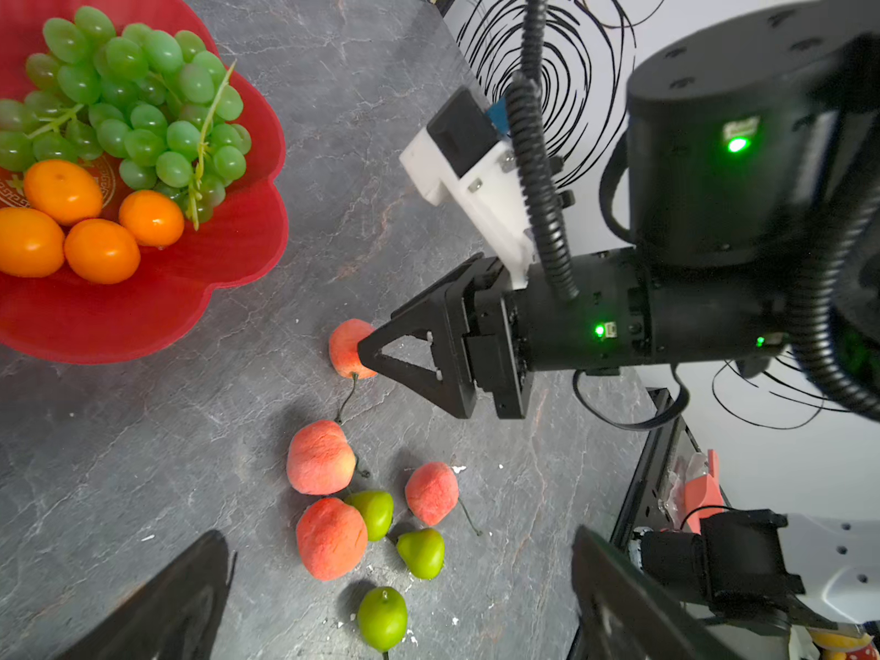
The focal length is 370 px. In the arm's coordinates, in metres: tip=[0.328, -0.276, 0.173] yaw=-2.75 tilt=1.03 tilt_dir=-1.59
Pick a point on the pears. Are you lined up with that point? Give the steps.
Pears: pixel (382, 617)
Spot straight below the gripper: (241, 533)
Gap right in the picture ≈ 0.083 m
Gap up in the picture ≈ -0.044 m
Picture right, in the arm's axes = (cos(yaw), sin(yaw)) = (cos(-2.75), sin(-2.75)) = (-0.924, -0.382)
Picture up, in the arm's axes = (-sin(yaw), cos(yaw)) = (0.382, -0.924)
Move = gap right * picture right + gap up * picture up = 0.083 * (-0.924, -0.382) + (-0.044) * (0.382, -0.924) = (-0.094, 0.009) m
Goal = tip + move = (0.328, -0.276) + (-0.094, 0.009) = (0.234, -0.267) m
Distance to move = sqrt((-0.094)^2 + 0.009^2) = 0.094 m
Lined up (within 0.02 m)? 0.094 >= 0.02, so no
